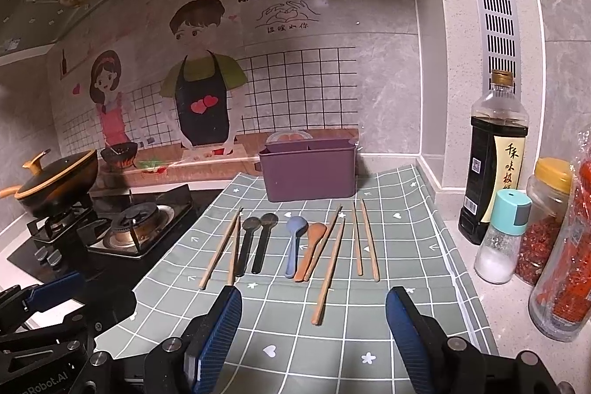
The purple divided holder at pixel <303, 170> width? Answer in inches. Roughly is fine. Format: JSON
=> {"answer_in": 7}
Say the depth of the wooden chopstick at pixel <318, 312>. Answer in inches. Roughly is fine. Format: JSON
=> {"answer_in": 11}
